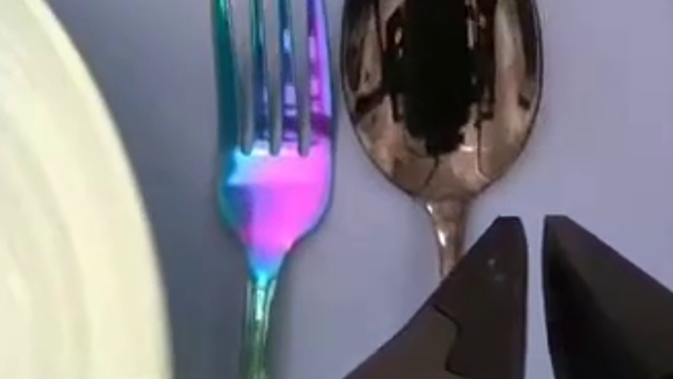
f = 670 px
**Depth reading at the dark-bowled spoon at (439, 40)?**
Depth: 13.7 cm.

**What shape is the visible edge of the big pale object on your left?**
Its visible edge is a smooth, rounded curve.

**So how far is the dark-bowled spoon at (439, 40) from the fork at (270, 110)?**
It's about 4.3 cm.

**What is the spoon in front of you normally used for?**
It is normally used for scooping, stirring or eating food.

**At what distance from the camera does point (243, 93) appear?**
15.8 cm or so.

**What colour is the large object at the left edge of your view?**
Pale cream or off-white.

